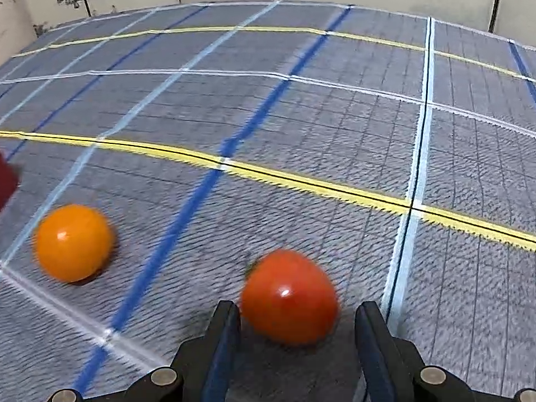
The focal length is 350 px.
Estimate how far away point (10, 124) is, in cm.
26.0
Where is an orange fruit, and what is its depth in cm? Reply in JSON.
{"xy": [73, 241], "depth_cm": 12.6}
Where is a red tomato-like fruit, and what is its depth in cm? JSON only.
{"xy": [288, 298], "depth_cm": 10.7}
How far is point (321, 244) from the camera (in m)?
0.151
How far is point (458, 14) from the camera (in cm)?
57.8
